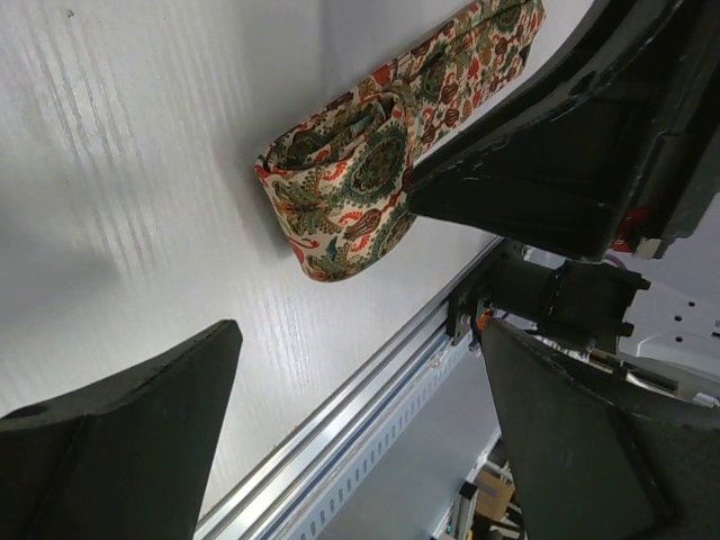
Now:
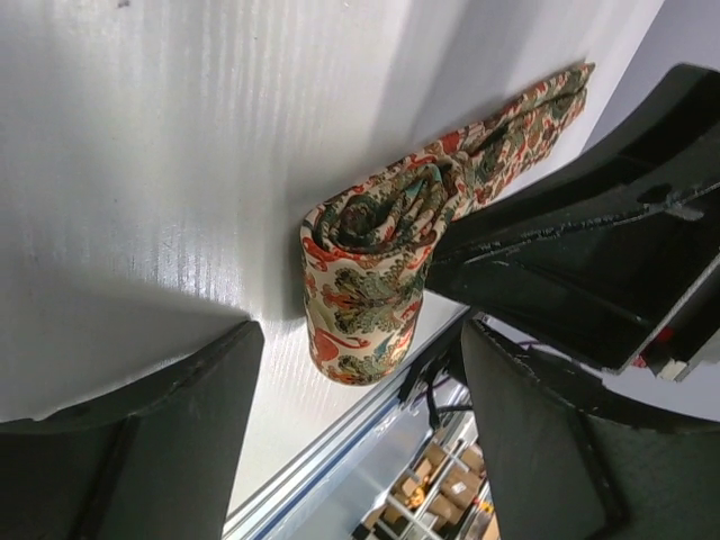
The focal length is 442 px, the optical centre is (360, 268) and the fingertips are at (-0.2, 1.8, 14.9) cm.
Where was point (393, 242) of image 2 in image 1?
[321, 161]
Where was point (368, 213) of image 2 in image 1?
[313, 144]
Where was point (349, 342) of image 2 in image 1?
[303, 243]
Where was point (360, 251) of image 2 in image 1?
[291, 168]
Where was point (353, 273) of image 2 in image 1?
[281, 184]
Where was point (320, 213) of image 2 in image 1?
[271, 148]
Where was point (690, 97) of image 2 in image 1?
out of view
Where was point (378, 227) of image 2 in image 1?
[314, 152]
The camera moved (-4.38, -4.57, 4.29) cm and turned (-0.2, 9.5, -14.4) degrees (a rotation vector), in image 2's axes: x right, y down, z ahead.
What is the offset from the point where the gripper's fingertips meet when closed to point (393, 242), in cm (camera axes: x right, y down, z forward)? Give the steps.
Same point in image 1: (321, 161)
Lens distortion: small
Without the rotation = (321, 161) rotated by (0.2, -9.5, 14.4) degrees = (275, 141)
Shift in x = 275 − 393 = -118 px
Pixels from centre = 275 − 360 = -85 px
Depth = (focal length × move right − pixels from centre × move ahead) / shift = (442 × (-4.38) − (-85) × 4.29) / (-118) = (-1935.96 − (-364.65)) / (-118) = -1571.31 / (-118) = 13.3 cm
Right of the camera = (x − centre x) × depth / focal length = (393 − 360) × 13.3 / 442 = 1.0 cm
Down from the camera = (y − centre y) × depth / focal length = (242 − 268) × 13.3 / 442 = -0.8 cm
From the fingertips = (right, down, depth) − fingertips = (1.0, -0.8, 13.3) − (-0.2, 1.8, 14.9) = (1.2, -2.6, -1.6) cm
If I closed now, would that point be between the fingertips? no
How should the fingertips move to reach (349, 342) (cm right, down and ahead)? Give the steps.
Same point in image 1: (303, 243)
Lens distortion: small
Without the rotation = (303, 243) rotated by (0.2, -9.5, 14.4) degrees = (236, 217)
Shift in y = 217 − 342 = -125 px
Pixels from centre = 217 − 268 = -51 px
Depth = (focal length × move down − pixels from centre × move ahead) / shift = (442 × (-4.57) − (-51) × 4.29) / (-125) = (-2019.94 − (-218.79)) / (-125) = -1801.15 / (-125) = 14.4 cm
Right of the camera = (x − centre x) × depth / focal length = (349 − 360) × 14.4 / 442 = -0.4 cm
Down from the camera = (y − centre y) × depth / focal length = (342 − 268) × 14.4 / 442 = 2.4 cm
From the fingertips = (right, down, depth) − fingertips = (-0.4, 2.4, 14.4) − (-0.2, 1.8, 14.9) = (-0.2, 0.6, -0.5) cm
If I closed now, would that point be between the fingertips? yes
